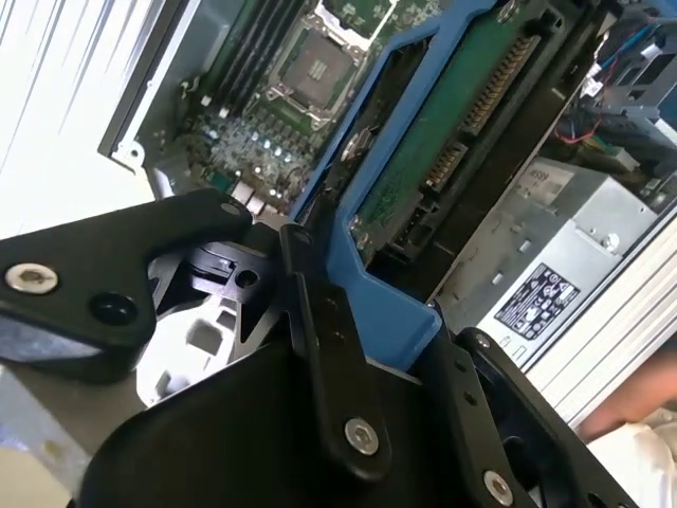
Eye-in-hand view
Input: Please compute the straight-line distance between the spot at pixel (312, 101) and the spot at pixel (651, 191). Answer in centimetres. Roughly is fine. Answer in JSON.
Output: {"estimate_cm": 34}
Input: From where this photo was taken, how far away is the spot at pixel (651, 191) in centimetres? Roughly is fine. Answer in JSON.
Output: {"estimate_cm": 37}
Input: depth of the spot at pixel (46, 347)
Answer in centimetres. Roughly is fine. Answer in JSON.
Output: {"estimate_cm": 6}
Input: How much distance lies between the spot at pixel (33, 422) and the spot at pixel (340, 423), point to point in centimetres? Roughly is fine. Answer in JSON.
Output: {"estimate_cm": 4}
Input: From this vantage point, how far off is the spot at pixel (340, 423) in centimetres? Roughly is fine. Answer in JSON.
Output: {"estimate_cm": 7}
